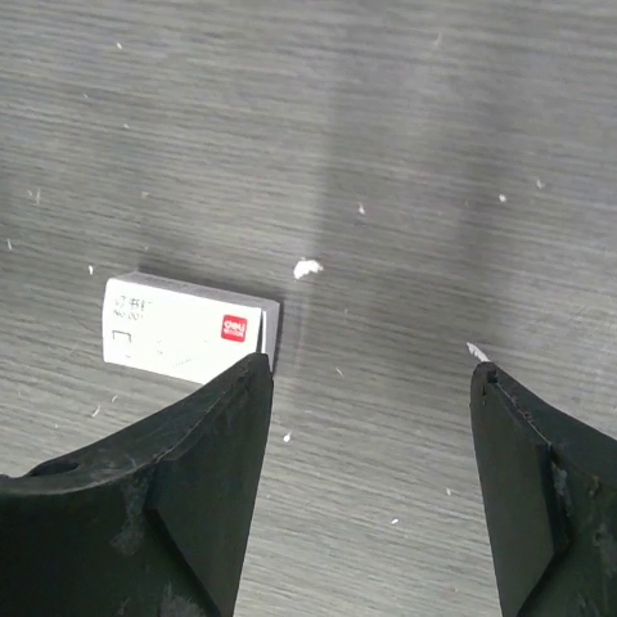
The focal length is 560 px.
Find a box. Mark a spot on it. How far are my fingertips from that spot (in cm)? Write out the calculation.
Where the fingertips would meet: pixel (368, 373), depth ~ 14.9 cm
Box: pixel (189, 327), depth ~ 18.3 cm
Forward = object depth - fingertip depth = 18.3 - 14.9 = 3.4 cm
Right of the fingertips ~ -6.0 cm
Down from the fingertips ~ -1.1 cm
Straight-line distance = sqrt(forward**2 + right**2 + down**2) = sqrt(3.4**2 + (-6.0)**2 + (-1.1)**2) = 7.0 cm
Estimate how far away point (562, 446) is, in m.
0.087
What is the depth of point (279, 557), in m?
0.214
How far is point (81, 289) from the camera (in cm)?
20.6
